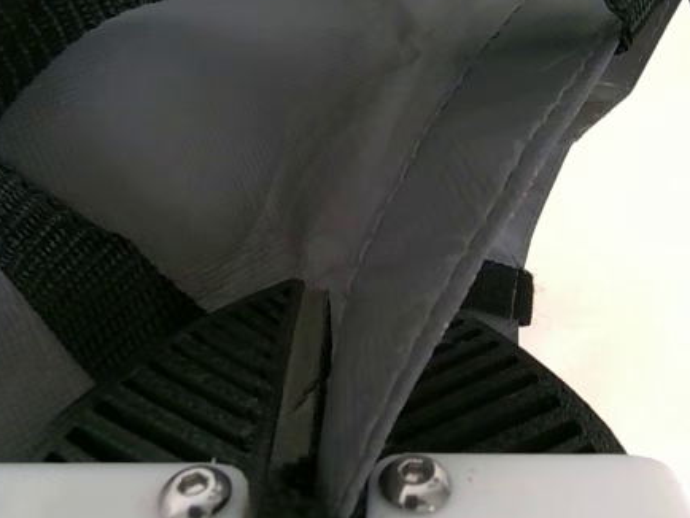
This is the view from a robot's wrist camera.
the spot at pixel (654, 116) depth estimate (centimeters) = 44.7
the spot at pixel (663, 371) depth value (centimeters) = 39.2
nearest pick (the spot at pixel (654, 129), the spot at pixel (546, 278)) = spot at pixel (546, 278)
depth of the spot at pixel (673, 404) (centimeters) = 38.8
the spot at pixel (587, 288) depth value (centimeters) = 38.9
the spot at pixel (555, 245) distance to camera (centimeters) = 39.1
